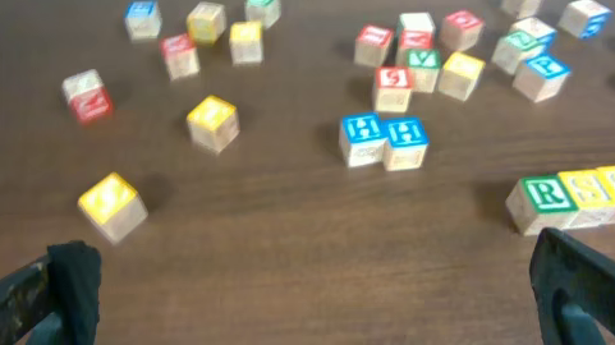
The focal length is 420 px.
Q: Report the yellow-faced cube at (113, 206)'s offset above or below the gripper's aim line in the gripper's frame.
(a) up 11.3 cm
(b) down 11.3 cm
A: b
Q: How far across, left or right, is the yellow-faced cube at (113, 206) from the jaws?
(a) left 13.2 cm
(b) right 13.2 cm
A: a
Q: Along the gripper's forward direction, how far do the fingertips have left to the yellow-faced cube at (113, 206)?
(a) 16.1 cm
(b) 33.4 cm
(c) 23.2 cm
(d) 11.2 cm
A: a
